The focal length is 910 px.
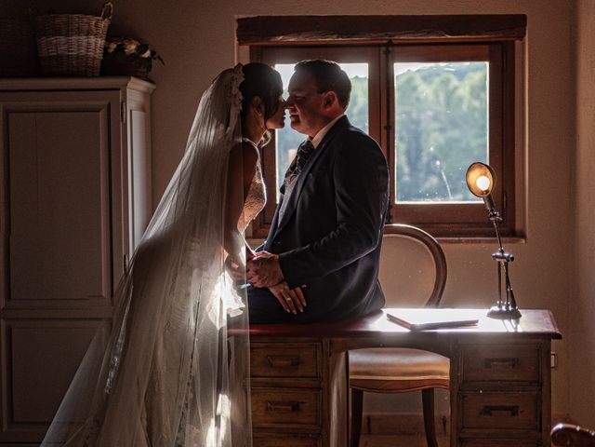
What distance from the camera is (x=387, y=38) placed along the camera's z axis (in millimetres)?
4641

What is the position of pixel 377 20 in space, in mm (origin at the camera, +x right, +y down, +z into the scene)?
(408, -1025, 4609)

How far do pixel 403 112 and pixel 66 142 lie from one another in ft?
5.66

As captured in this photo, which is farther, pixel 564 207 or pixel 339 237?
pixel 564 207

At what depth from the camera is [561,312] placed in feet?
15.1

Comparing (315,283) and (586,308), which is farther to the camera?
(586,308)

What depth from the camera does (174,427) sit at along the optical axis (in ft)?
9.60

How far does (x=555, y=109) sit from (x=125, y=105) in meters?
2.12

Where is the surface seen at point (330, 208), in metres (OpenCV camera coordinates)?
(0.12, -0.05, 3.18)

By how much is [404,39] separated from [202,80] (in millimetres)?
1062

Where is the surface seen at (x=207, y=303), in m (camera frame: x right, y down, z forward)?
(-0.30, 0.26, 3.00)

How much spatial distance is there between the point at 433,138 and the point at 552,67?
0.69 meters

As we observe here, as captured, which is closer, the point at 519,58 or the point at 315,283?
the point at 315,283

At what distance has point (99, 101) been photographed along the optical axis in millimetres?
4258

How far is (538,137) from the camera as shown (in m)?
4.56

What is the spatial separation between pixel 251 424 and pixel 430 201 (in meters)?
2.14

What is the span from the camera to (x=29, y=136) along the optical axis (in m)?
4.30

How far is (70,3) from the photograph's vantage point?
466cm

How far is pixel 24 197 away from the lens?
4.32 meters

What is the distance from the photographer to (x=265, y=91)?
125 inches

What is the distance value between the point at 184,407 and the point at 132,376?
196 mm
